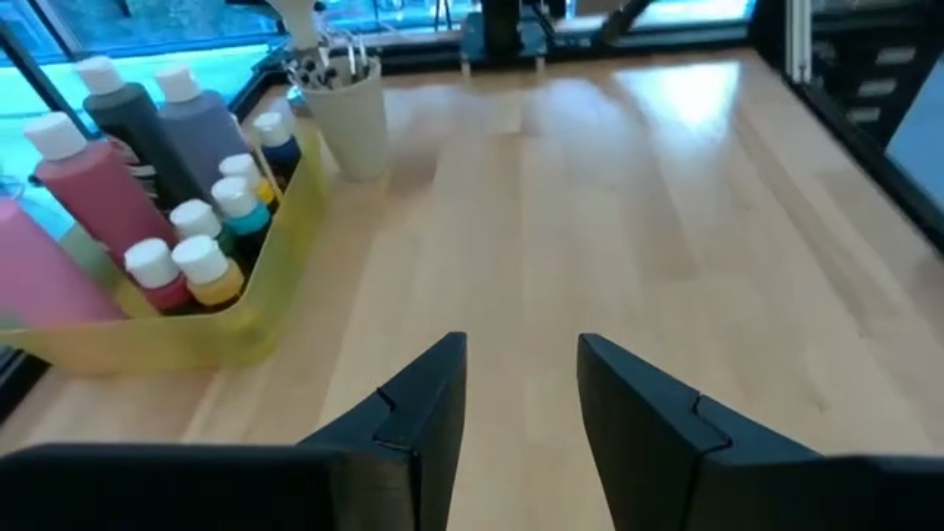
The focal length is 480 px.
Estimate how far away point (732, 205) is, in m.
0.44
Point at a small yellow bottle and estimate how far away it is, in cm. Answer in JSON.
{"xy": [211, 270], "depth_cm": 31.1}
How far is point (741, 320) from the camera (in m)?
0.35
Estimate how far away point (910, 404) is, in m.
0.29
